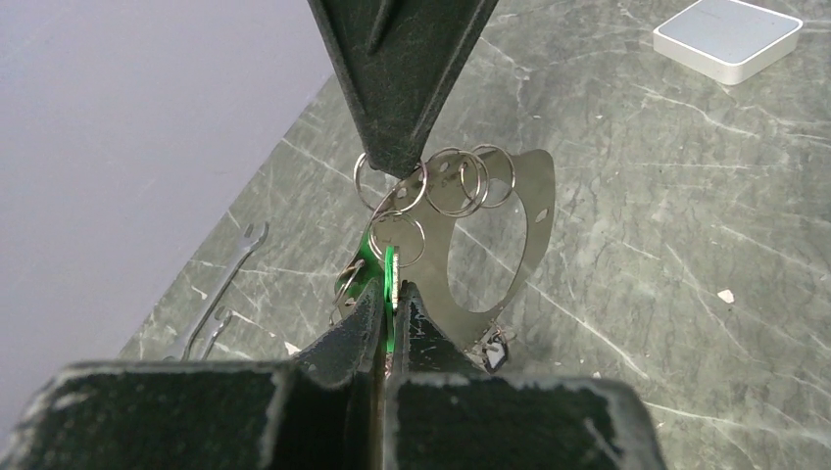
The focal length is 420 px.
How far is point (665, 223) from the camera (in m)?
0.341
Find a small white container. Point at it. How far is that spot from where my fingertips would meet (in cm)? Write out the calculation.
Where the fingertips would meet: at (397, 287), depth ≈ 14.9 cm
Small white container: at (725, 36), depth ≈ 39.1 cm
Forward = object depth − fingertip depth = 39.1 − 14.9 = 24.2 cm
Right of the fingertips ≈ 29.7 cm
Down from the fingertips ≈ -20.6 cm
Total distance = √(forward² + right² + down²) = √(24.2² + 29.7² + (-20.6)²) = 43.5 cm
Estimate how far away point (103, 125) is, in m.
0.521
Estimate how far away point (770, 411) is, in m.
0.251
